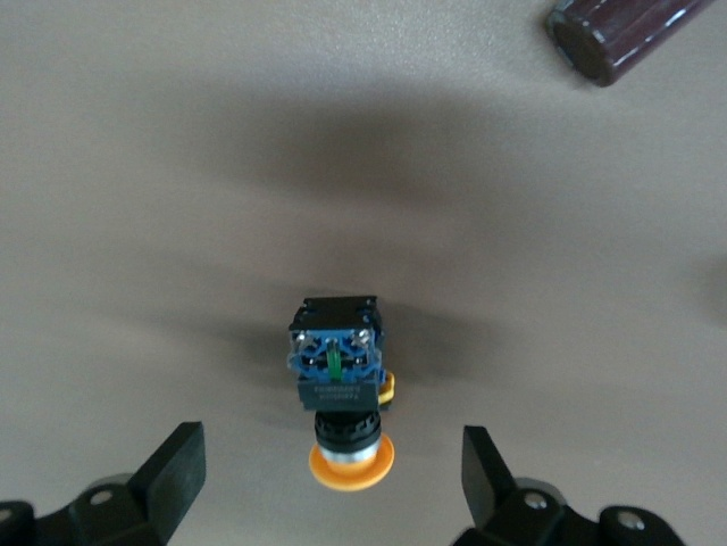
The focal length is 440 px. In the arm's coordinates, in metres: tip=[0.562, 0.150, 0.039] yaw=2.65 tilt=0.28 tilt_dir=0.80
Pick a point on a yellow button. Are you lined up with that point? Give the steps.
Yellow button: pixel (339, 393)
Spot straight below the gripper: (342, 408)
Offset right in the image ≈ -0.001 m
Offset up in the image ≈ 0.008 m
Image right, in the arm's axes = (cos(yaw), sin(yaw)) = (cos(2.65), sin(2.65)) = (-0.882, 0.472)
Image up, in the arm's axes = (-sin(yaw), cos(yaw)) = (-0.472, -0.882)
Move = offset right × image right + offset up × image up = -0.001 × (-0.882, 0.472) + 0.008 × (-0.472, -0.882) = (-0.003, -0.008) m
Target = tip + move = (0.562, 0.150) + (-0.003, -0.008) = (0.559, 0.142) m
Length of the move = √((-0.003)² + (-0.008)²) = 0.009 m
Lined up (within 0.02 m)? 0.009 < 0.02, so yes
